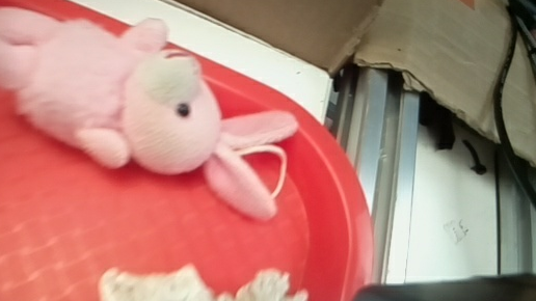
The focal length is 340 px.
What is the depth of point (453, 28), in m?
0.18
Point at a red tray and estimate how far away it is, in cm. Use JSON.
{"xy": [16, 223], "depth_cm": 11.0}
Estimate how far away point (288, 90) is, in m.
0.17
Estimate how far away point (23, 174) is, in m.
0.12
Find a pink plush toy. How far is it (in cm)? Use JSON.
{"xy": [123, 99], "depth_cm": 10.5}
